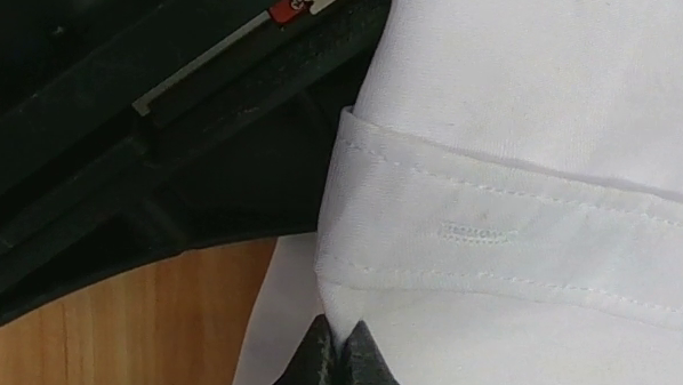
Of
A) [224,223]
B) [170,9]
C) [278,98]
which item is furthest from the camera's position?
[224,223]

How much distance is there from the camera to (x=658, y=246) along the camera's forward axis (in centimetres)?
17.3

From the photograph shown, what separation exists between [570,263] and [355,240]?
5.5 cm

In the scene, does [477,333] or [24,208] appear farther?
[477,333]

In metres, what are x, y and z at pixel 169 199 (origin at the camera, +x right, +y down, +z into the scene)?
(-0.034, 0.002, 0.149)

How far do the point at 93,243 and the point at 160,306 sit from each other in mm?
75

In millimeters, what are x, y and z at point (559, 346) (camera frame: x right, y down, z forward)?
(55, 39, 184)

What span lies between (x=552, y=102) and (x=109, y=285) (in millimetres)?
136

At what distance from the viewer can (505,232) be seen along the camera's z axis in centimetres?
16.2

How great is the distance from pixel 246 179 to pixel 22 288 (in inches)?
1.94

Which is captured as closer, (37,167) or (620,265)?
(37,167)

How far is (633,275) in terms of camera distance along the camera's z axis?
17.7 cm

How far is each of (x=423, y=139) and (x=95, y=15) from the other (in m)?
0.065

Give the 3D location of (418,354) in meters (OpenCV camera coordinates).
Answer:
(0.018, 0.039, 0.174)

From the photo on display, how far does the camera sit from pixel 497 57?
150 mm

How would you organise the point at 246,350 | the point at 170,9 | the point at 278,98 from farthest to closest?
the point at 246,350 > the point at 278,98 > the point at 170,9

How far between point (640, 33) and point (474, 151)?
0.046 meters

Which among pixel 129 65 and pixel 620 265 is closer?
pixel 129 65

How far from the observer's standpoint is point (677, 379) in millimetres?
193

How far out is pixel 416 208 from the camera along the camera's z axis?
0.152 metres

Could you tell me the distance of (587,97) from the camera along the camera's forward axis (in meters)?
0.160

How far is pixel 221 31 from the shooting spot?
120 millimetres

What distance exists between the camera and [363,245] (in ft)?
0.495
